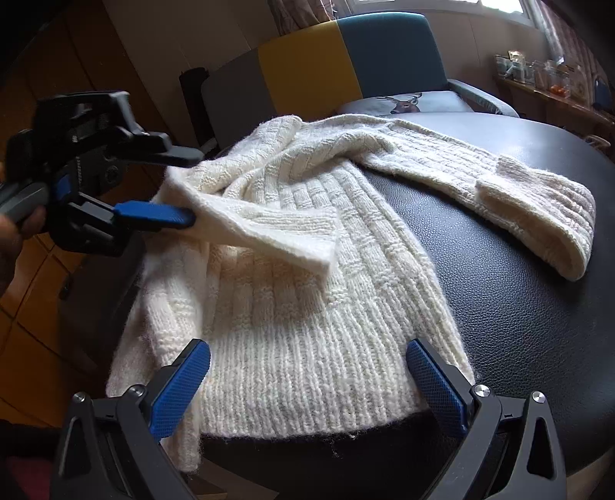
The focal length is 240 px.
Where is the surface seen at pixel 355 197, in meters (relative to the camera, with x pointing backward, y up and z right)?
(-0.199, 0.062, 0.043)

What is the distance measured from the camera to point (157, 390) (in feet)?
0.208

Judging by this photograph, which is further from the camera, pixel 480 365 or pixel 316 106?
pixel 316 106

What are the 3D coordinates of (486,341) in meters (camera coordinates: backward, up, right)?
(-0.098, -0.040, 0.098)

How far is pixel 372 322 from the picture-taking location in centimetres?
12.4

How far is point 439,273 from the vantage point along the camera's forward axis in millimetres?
137

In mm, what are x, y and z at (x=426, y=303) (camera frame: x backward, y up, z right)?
(-117, -19, 65)

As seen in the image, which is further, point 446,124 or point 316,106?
point 316,106

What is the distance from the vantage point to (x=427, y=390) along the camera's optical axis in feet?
0.271

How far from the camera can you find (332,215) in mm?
190

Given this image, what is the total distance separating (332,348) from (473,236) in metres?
0.131

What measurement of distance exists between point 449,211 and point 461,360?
12.6 cm

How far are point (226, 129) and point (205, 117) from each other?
205 mm

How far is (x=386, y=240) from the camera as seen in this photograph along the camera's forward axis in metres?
0.156

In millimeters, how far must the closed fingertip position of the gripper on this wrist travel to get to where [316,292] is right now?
28

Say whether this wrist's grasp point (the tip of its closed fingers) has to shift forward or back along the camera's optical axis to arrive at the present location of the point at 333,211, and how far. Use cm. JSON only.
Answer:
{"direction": "forward", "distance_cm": 6.6}

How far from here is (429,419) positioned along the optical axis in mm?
84

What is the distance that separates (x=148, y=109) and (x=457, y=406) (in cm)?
193.4

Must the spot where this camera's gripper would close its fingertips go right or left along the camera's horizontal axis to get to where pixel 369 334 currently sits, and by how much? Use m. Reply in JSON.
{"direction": "right", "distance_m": 0.032}

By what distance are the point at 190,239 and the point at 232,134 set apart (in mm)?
1124

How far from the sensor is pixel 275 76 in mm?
778

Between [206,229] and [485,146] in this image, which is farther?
[485,146]

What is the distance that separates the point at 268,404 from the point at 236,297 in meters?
0.082

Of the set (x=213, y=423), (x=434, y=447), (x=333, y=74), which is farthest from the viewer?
(x=333, y=74)

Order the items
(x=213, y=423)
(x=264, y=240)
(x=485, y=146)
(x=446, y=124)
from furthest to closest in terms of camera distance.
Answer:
(x=446, y=124)
(x=485, y=146)
(x=264, y=240)
(x=213, y=423)

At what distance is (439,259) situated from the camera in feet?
0.469

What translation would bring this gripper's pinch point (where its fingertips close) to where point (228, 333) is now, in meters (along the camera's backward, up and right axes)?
(-0.017, -0.007, -0.053)
